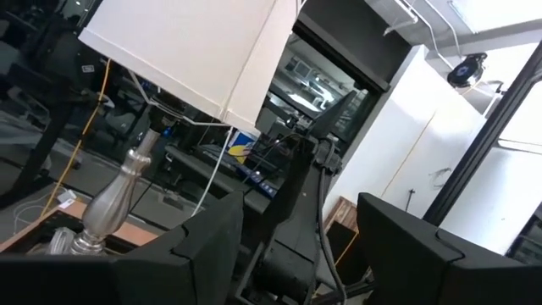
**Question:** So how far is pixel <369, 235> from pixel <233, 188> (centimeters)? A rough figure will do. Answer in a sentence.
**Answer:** Pixel <369, 235> and pixel <233, 188> are 92 cm apart.

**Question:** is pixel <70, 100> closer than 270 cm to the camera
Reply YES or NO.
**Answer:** YES.

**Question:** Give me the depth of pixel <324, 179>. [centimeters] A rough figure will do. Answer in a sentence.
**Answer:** Pixel <324, 179> lies at roughly 42 cm from the camera.

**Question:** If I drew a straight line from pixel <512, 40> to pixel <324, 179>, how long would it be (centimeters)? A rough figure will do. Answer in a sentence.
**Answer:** The estimated distance from pixel <324, 179> to pixel <512, 40> is 337 cm.

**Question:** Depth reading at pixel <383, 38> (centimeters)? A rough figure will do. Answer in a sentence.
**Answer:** The camera is separated from pixel <383, 38> by 347 cm.

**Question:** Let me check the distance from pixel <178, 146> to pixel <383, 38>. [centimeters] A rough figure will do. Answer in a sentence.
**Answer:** The straight-line distance between pixel <178, 146> and pixel <383, 38> is 334 cm.

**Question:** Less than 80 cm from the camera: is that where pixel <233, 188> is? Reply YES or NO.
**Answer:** NO.

